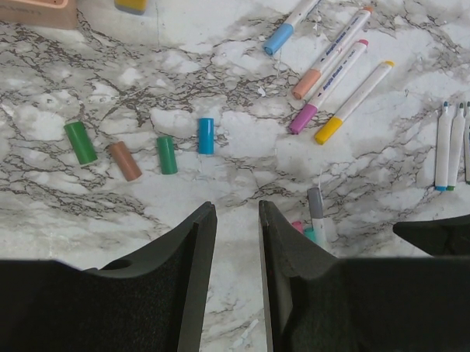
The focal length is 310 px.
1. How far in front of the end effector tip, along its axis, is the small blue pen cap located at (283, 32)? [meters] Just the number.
0.184
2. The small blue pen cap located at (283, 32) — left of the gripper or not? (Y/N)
N
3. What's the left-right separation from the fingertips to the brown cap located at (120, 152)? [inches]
3.6 left
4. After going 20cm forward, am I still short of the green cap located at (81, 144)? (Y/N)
N
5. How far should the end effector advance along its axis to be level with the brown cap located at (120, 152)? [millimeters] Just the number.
76
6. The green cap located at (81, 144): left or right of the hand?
left
